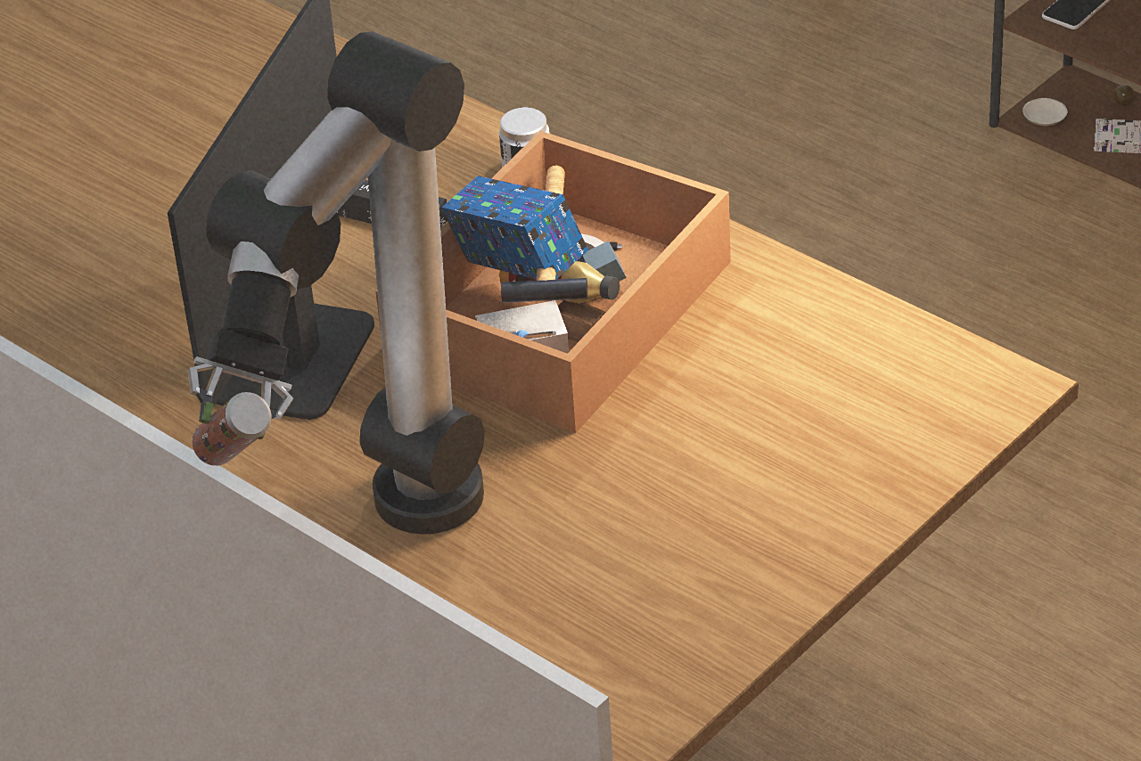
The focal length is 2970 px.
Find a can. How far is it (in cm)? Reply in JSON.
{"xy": [232, 429], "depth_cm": 326.1}
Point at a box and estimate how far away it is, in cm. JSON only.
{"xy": [514, 227], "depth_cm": 382.6}
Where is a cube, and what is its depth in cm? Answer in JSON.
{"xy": [604, 261], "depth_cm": 395.7}
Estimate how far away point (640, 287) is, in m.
3.834
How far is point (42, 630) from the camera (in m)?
4.058
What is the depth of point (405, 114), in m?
3.277
